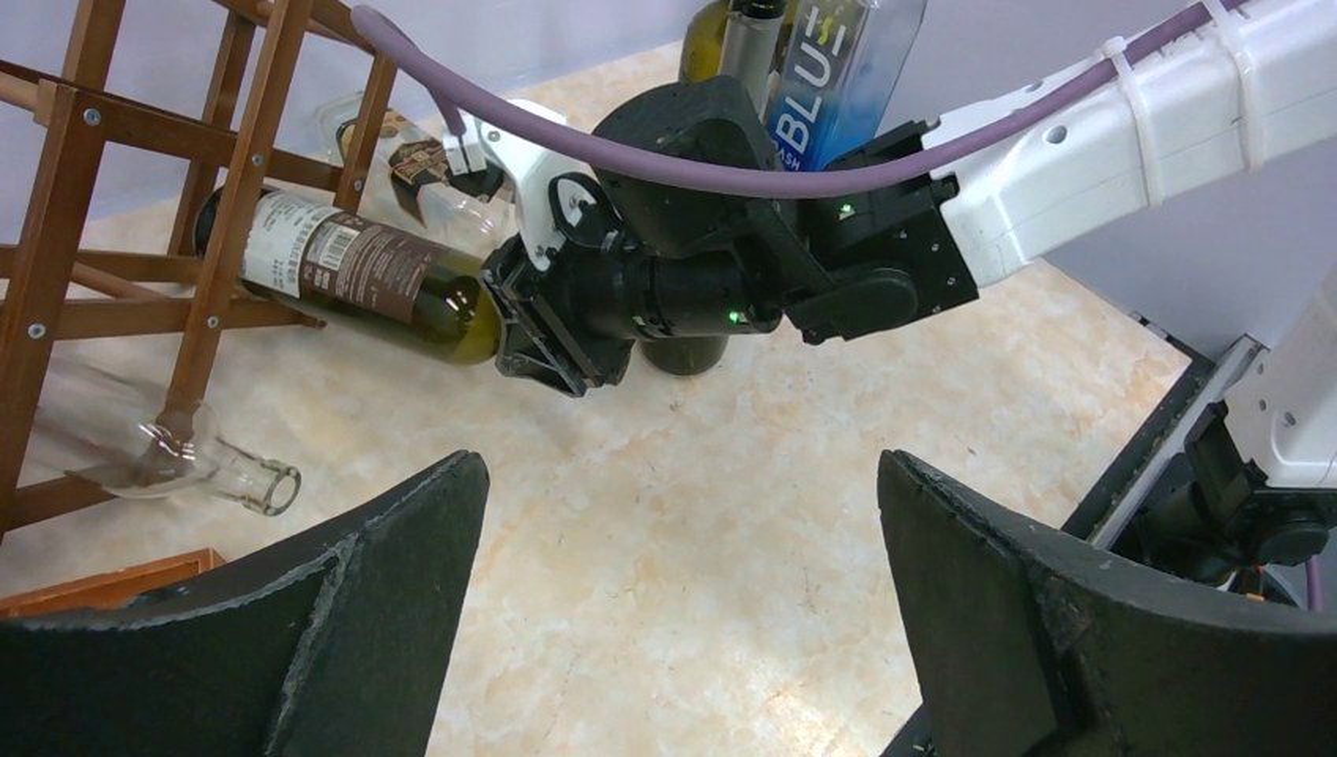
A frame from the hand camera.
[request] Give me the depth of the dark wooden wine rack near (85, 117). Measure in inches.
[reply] Roughly 12.0 inches
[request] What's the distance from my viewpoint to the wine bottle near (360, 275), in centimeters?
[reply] Roughly 41.2 centimeters
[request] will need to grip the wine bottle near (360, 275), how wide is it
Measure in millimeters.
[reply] Roughly 68 millimeters
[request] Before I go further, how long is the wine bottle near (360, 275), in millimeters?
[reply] Roughly 169 millimeters
